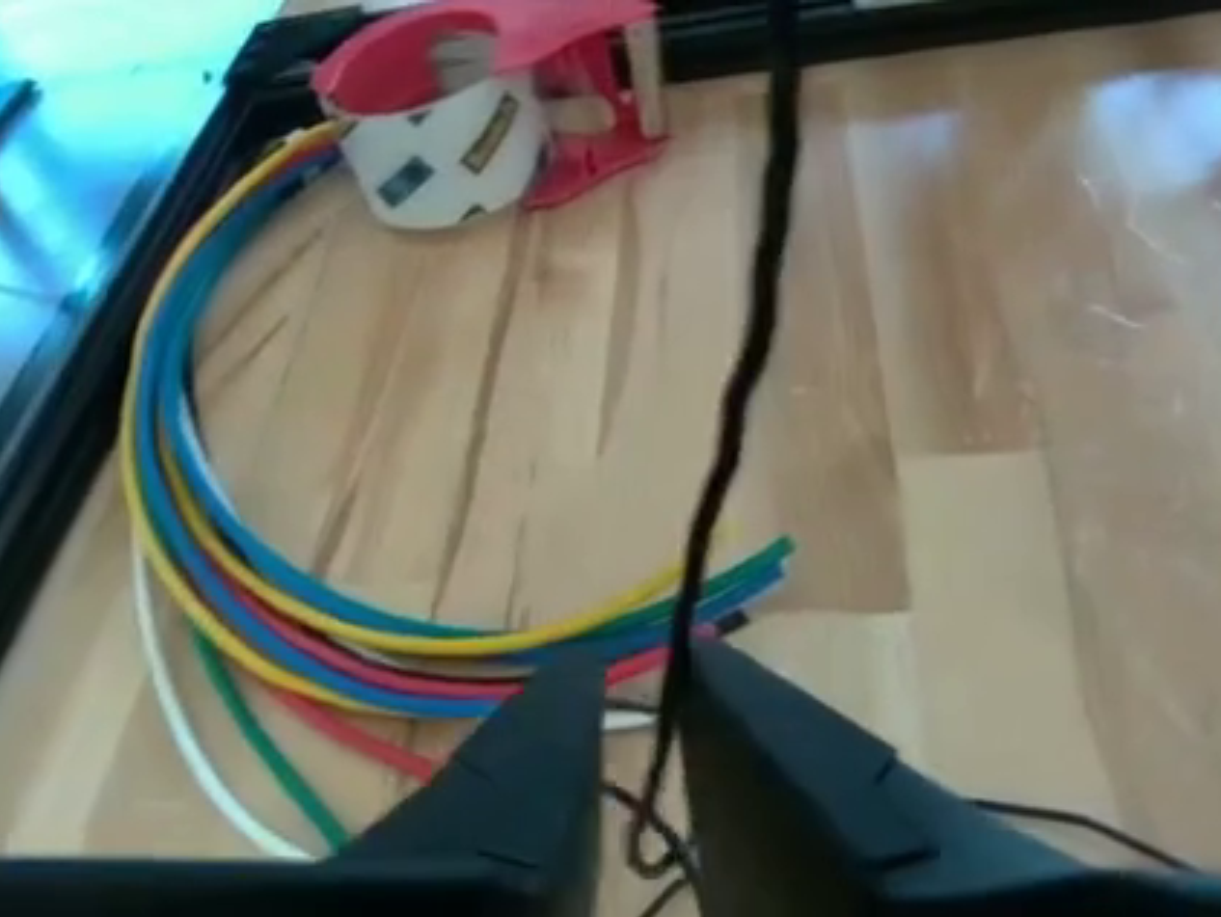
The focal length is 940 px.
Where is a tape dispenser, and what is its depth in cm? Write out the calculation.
Position in the image: (464, 105)
Edges: (343, 122), (660, 93)
Apparent span = sqrt((660 - 343)**2 + (122 - 93)**2) = 318 px
True span ~ 12.5 cm
Distance from the camera = focal length * true span / apparent span = 940 * 12.5 / 318 = 36.9 cm
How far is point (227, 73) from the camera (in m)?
0.47
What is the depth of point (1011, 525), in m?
0.25
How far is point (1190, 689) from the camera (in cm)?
21.6
